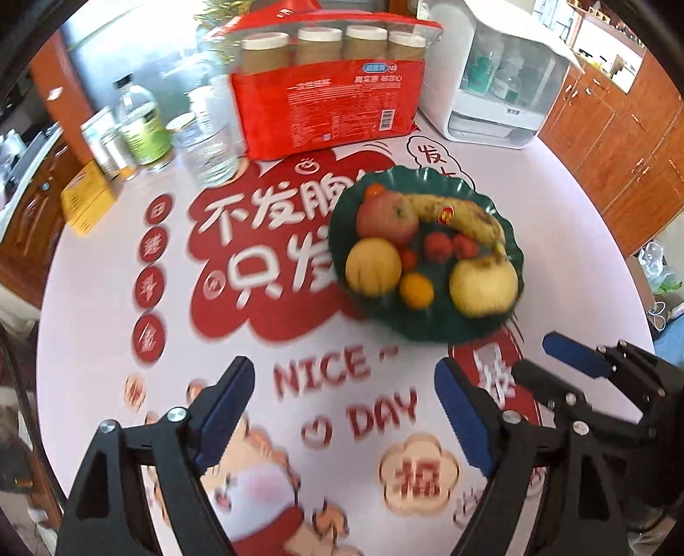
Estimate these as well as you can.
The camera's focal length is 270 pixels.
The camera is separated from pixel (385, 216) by 26 cm.
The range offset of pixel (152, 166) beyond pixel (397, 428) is 14 cm.
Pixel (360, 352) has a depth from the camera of 25 cm.
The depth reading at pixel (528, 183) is 39 cm.
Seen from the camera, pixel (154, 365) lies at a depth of 23 cm.
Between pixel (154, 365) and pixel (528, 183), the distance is 64 cm.
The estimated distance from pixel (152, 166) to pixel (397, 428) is 54 cm.
